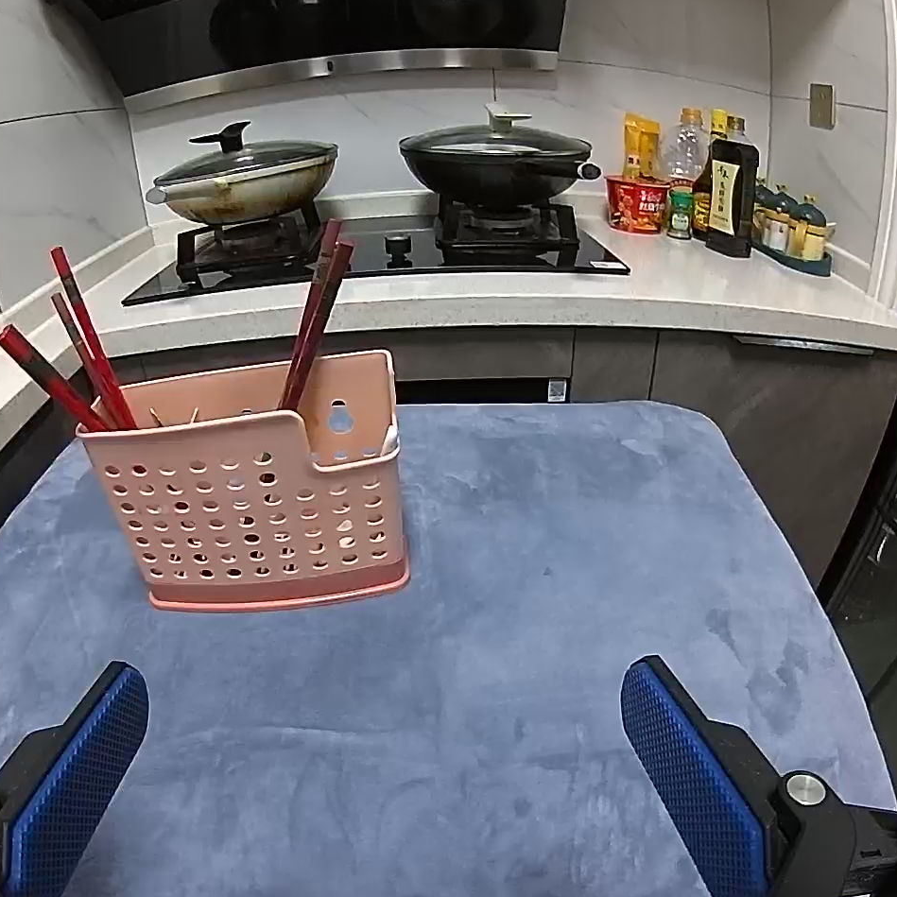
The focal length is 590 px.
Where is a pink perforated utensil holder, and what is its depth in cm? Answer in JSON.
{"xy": [251, 507], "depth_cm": 33.4}
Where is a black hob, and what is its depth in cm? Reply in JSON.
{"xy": [462, 238], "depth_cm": 86.5}
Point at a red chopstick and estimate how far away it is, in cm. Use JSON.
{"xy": [10, 340], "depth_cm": 24.4}
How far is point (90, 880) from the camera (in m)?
0.236
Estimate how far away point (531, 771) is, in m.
0.279
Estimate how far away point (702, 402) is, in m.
0.756
